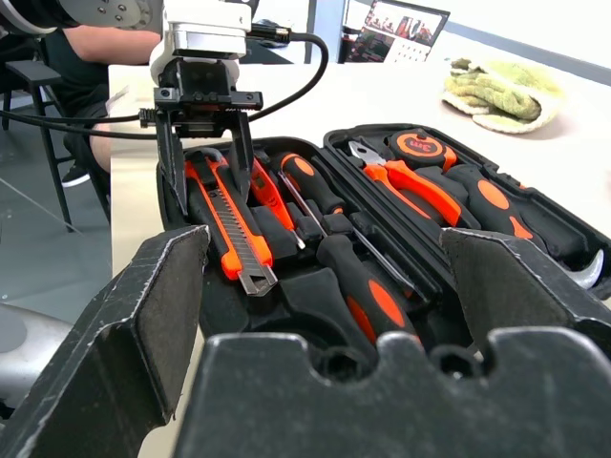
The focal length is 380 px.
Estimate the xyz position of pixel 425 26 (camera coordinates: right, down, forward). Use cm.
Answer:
(28.3, -45.3, 84.9)

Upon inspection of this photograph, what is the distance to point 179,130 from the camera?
27.9 centimetres

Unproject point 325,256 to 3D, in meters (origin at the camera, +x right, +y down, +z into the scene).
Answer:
(0.016, 0.019, 0.241)

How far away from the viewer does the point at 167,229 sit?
0.24 m

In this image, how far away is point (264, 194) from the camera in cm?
28.5

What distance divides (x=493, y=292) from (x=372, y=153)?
0.29 meters

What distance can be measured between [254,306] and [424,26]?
0.87m

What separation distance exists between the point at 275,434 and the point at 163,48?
0.26 metres

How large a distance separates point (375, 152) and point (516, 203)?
0.13 meters

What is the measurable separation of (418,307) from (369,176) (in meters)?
0.12

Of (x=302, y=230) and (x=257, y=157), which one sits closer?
(x=302, y=230)

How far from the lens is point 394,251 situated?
25.0cm

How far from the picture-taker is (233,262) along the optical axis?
21.9cm

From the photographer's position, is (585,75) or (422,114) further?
(585,75)

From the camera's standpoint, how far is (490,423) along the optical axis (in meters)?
0.04

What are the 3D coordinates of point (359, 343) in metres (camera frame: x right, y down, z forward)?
(0.030, 0.060, 0.189)

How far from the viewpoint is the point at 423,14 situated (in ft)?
2.79

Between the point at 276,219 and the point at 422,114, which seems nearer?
the point at 276,219

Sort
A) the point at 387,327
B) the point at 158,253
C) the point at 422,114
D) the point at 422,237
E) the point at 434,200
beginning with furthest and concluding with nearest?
the point at 422,114 → the point at 434,200 → the point at 422,237 → the point at 387,327 → the point at 158,253

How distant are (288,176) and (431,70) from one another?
54.7 cm

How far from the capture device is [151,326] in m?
0.06

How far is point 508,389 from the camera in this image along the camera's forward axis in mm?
43

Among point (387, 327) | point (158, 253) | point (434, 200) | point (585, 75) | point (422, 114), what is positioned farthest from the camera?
point (585, 75)
